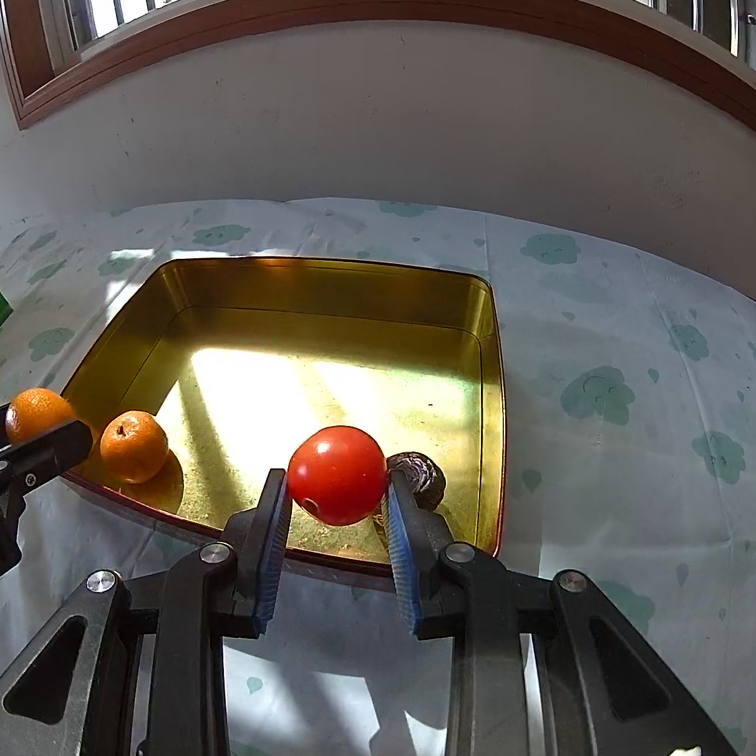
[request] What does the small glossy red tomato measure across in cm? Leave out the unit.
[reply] 2.9
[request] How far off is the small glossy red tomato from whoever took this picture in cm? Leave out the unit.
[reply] 10.7
